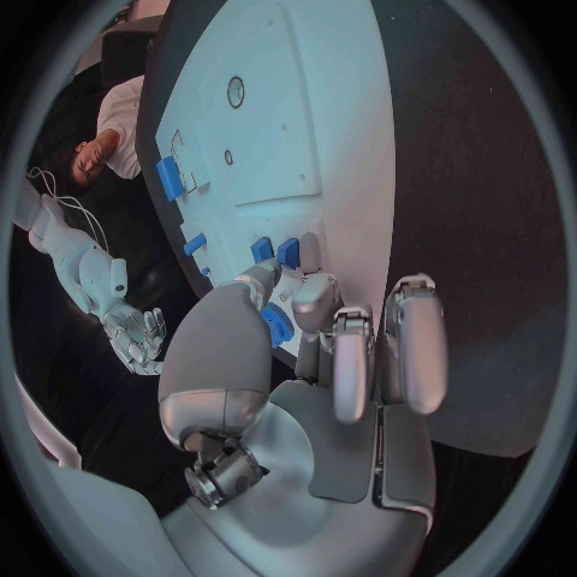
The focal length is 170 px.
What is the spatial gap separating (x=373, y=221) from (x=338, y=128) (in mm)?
53

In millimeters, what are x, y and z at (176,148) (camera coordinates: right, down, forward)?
(-157, -154, 159)

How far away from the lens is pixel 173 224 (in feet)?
1.331

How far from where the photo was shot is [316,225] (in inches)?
4.82

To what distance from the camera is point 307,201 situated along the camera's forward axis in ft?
0.392

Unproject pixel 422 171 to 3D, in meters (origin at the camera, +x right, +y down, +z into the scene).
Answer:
(0.074, -0.053, 0.065)

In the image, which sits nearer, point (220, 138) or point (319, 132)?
point (319, 132)

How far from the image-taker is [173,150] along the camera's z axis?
0.551ft

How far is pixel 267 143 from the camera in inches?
4.08

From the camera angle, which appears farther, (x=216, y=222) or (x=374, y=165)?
(x=216, y=222)

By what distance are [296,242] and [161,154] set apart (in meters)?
0.342

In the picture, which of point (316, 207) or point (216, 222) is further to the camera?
point (216, 222)

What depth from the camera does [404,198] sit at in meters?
0.080

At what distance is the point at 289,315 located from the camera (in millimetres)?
228

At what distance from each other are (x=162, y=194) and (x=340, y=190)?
0.500 metres

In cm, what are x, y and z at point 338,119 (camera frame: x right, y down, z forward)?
(2.8, -8.1, 7.5)

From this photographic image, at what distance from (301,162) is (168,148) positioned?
0.280m

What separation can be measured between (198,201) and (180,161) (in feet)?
0.203

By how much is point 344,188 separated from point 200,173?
0.583ft

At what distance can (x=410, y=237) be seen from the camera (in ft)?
0.293

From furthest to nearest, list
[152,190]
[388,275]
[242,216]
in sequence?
1. [152,190]
2. [242,216]
3. [388,275]

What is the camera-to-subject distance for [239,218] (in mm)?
181

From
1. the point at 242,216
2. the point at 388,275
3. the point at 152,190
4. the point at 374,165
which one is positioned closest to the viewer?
the point at 374,165
